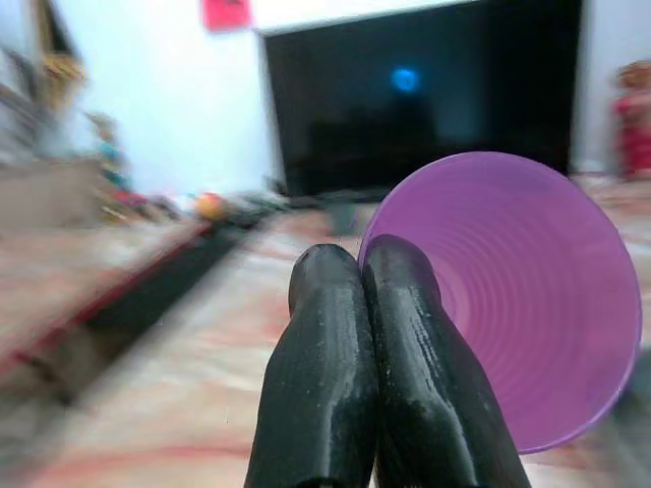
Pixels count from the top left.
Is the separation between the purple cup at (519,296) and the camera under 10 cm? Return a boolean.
false
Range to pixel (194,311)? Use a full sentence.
The camera is separated from pixel (194,311) by 54.0 cm.
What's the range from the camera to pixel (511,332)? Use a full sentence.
Looking through the camera, pixel (511,332) is about 13.5 cm away.
